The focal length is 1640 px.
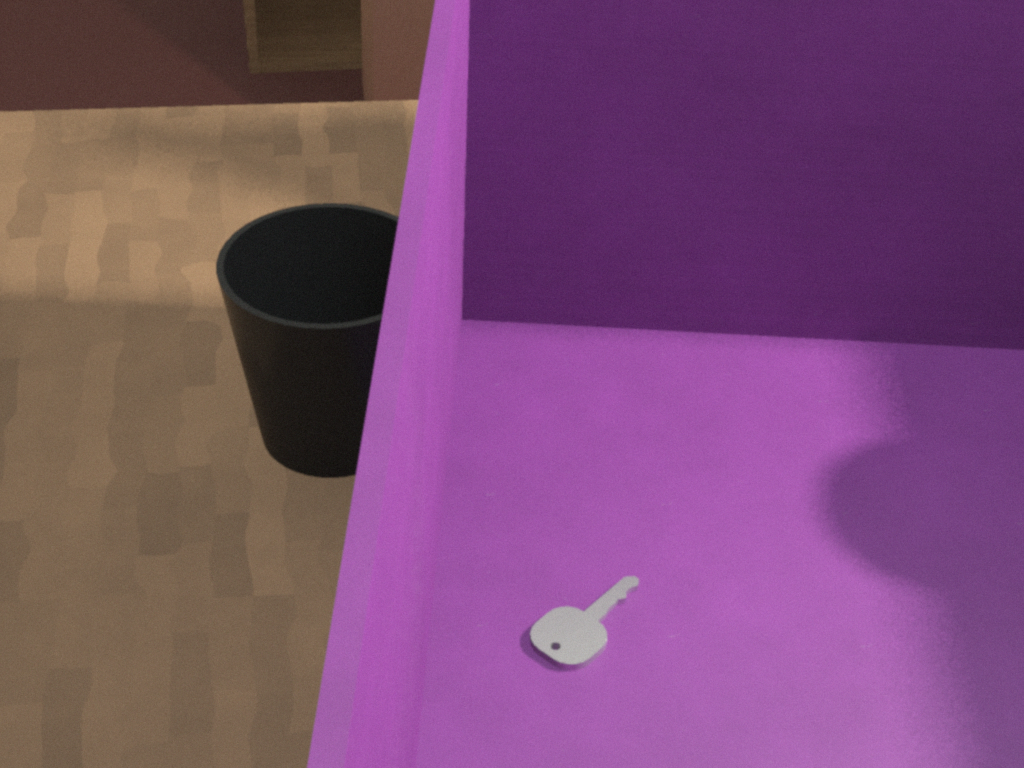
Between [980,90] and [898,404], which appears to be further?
[898,404]

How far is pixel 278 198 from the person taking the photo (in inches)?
34.30

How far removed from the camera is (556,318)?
0.784 metres

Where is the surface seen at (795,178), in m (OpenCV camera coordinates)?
(0.127, -0.092, 0.730)

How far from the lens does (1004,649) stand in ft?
2.080

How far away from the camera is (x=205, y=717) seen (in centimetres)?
59.8

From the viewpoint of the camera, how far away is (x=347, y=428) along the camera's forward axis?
67.9cm

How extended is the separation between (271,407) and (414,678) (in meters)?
0.177

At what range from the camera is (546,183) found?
737 mm

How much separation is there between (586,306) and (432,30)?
252mm

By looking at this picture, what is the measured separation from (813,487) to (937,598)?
76mm

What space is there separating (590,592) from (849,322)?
21.5 centimetres

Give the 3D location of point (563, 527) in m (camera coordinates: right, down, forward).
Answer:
(0.021, 0.059, 0.677)

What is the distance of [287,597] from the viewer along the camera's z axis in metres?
0.646

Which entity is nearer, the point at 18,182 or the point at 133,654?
the point at 133,654

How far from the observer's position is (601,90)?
70.7 cm

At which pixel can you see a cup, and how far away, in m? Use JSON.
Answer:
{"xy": [309, 360], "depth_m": 0.648}

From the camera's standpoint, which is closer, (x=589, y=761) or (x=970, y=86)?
(x=589, y=761)
